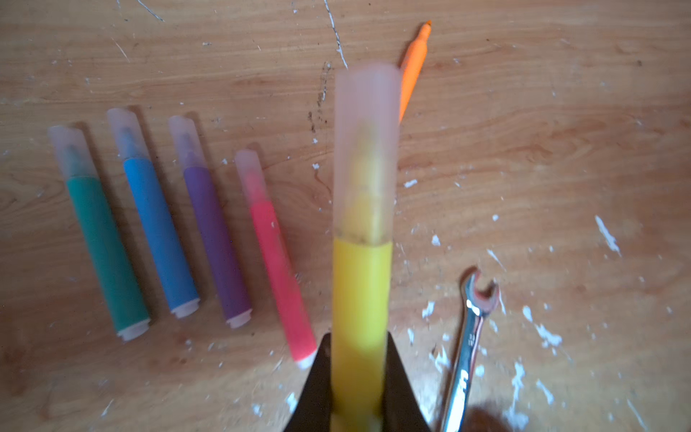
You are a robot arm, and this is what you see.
Point [617, 352] appears at a camera distance of 17.3cm.
The real-world distance between point [287, 369] and point [133, 265] is approximately 11.7cm.
Out of point [475, 79] and point [238, 287], closest to the camera is point [238, 287].
Point [287, 369] is at a depth of 15.3cm.
